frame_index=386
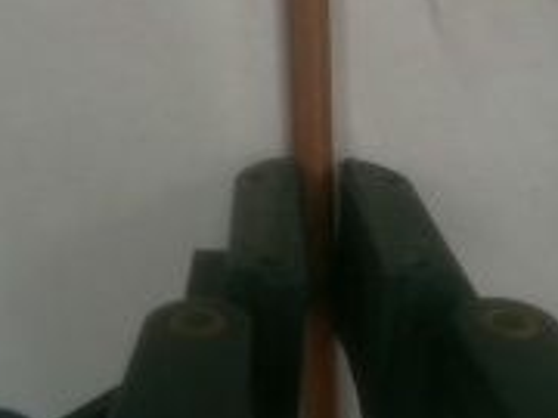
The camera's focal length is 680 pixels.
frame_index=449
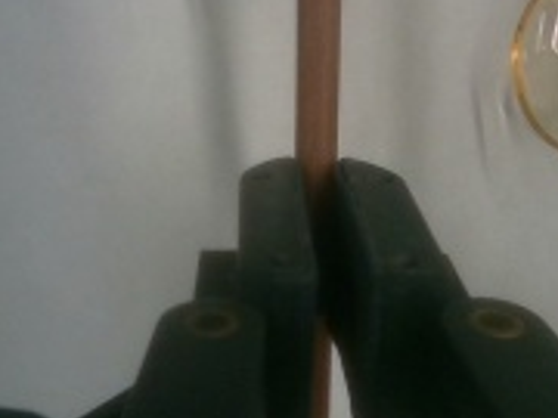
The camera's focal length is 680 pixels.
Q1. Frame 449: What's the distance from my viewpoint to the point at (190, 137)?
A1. 15.0cm

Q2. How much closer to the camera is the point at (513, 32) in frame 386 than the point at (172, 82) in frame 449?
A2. 4.1cm

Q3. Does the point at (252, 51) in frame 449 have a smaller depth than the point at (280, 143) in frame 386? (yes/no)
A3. no

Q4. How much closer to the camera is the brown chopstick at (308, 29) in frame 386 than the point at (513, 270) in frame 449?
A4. 5.4cm

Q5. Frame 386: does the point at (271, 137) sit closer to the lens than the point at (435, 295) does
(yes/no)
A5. no

